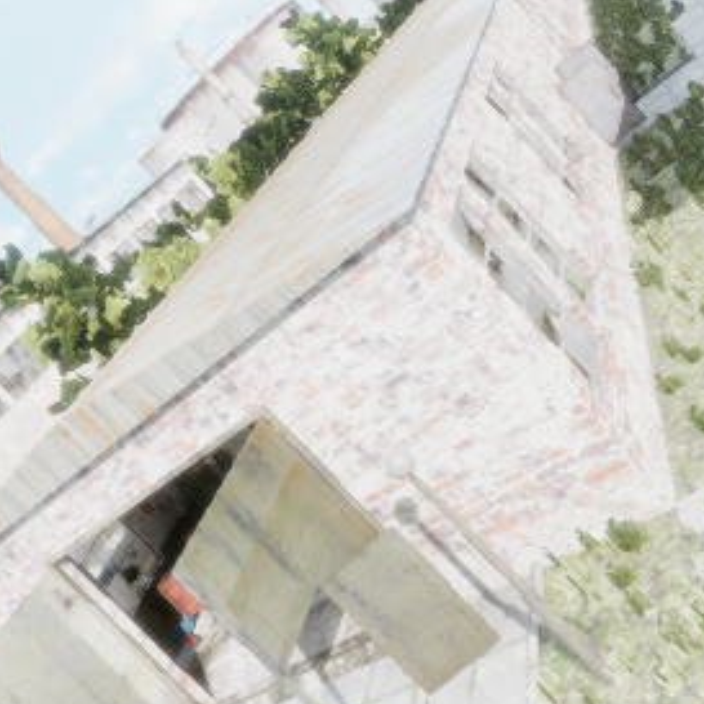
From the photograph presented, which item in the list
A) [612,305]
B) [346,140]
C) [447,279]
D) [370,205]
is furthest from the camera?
[346,140]

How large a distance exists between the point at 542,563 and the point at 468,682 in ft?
5.84

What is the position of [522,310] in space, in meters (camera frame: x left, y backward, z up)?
(-2.12, -10.81, 0.61)

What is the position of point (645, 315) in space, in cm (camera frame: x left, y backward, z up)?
(-495, -1474, 76)

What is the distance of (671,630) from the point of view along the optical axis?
369 inches

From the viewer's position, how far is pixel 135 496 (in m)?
13.2

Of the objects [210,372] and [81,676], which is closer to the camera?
[210,372]

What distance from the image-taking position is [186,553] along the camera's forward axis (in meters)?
9.91

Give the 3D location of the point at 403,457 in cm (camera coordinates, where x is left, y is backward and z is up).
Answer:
(-48, -890, -100)

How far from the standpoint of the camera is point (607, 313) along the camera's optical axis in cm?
1343

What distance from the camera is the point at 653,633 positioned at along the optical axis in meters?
9.94

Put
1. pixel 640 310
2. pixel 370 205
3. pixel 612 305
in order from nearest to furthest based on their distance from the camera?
pixel 370 205 → pixel 612 305 → pixel 640 310

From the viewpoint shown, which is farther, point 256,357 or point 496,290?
point 256,357

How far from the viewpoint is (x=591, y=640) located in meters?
10.5

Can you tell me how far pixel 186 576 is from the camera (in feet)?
32.1

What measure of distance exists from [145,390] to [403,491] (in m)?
3.82

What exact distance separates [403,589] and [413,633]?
24.1 inches

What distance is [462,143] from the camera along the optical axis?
12965mm

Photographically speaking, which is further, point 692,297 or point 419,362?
point 692,297

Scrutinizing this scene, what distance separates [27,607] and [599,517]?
30.1ft

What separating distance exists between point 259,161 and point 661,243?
2969cm

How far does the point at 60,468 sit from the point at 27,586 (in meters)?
3.36

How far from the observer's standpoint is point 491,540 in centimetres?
1199
